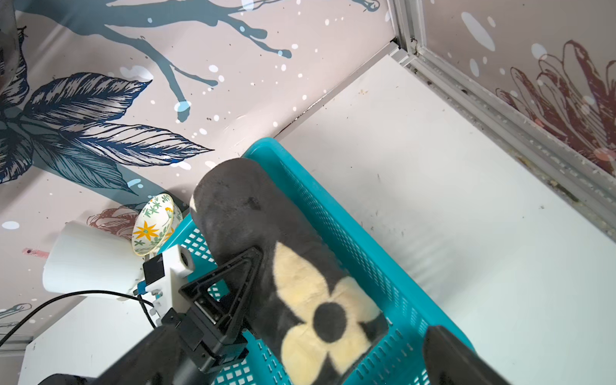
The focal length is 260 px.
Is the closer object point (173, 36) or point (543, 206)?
point (543, 206)

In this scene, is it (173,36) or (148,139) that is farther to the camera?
(148,139)

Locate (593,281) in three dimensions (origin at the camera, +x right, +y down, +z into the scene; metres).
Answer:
(0.271, 0.079, 0.258)

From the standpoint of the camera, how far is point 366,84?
0.467 meters

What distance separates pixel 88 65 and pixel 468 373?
1.681 feet

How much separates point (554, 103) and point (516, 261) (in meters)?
0.186

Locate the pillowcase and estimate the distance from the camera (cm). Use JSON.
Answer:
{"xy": [288, 283], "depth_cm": 24.1}

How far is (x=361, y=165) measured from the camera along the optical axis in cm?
40.9

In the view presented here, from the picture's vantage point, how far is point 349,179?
16.01 inches

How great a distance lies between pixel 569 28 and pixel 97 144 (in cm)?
64.9

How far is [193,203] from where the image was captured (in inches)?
12.16

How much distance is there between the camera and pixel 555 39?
0.908 ft

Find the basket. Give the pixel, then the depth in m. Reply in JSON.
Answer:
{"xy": [398, 294], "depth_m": 0.237}

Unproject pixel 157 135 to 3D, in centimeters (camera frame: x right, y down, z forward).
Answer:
(-28.2, -10.0, 46.6)

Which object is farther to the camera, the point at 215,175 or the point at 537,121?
the point at 537,121

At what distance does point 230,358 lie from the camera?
9.78 inches

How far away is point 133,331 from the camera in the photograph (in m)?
0.473

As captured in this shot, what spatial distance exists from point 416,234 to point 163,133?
0.456 m

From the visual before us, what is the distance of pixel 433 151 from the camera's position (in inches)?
14.56
